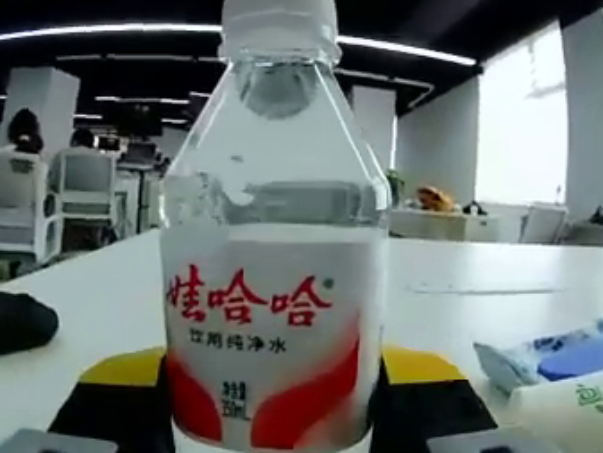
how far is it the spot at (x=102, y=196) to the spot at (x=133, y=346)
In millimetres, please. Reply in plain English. The spot at (x=133, y=346) lies at a distance from the spot at (x=102, y=196) of about 3006 mm.
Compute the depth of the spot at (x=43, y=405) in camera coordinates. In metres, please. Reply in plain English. Along the camera's viewing axis, the spot at (x=43, y=405) is 0.15 m out.
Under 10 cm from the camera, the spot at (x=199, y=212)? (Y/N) Y
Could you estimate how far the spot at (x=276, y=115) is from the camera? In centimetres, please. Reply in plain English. The spot at (x=276, y=115) has a depth from the camera of 8 cm.
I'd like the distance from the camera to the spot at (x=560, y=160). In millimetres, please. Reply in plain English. Seen from the camera, the spot at (x=560, y=160) lies at a depth of 3041 mm.
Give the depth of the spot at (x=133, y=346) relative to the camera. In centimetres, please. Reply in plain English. The range from the camera to the spot at (x=133, y=346) is 25 cm.
